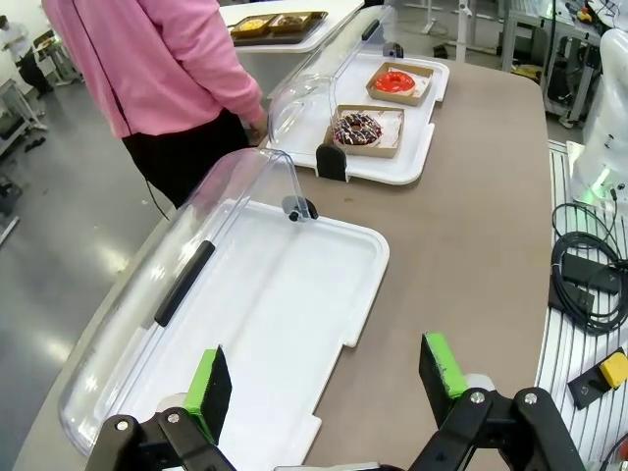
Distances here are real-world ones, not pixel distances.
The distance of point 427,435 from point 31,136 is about 468.5 cm.
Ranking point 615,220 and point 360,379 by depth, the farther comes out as point 615,220.
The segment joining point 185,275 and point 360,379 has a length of 25.7 cm.
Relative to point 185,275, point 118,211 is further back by 174.1 cm.
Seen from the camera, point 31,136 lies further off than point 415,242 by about 260.5 cm.
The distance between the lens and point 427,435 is 37.4 cm.
